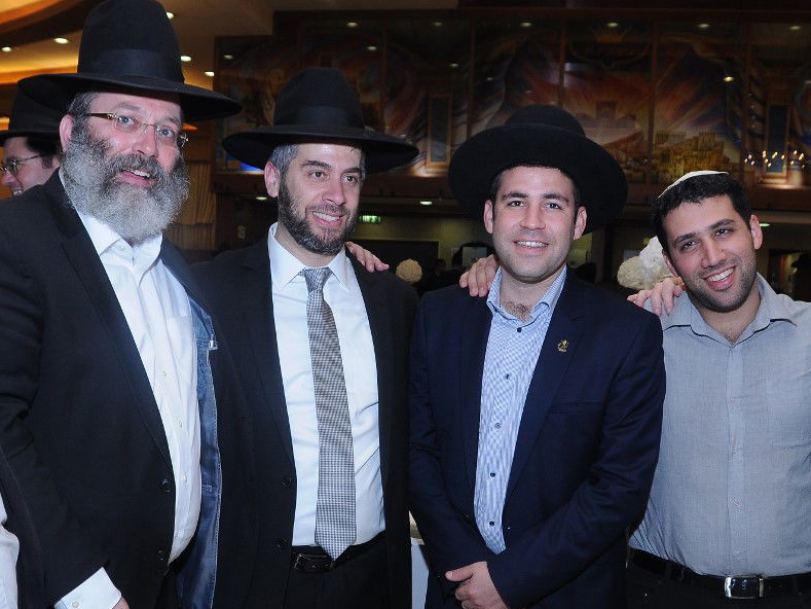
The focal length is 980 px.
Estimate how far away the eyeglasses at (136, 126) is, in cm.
156.0
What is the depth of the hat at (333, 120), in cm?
174.5
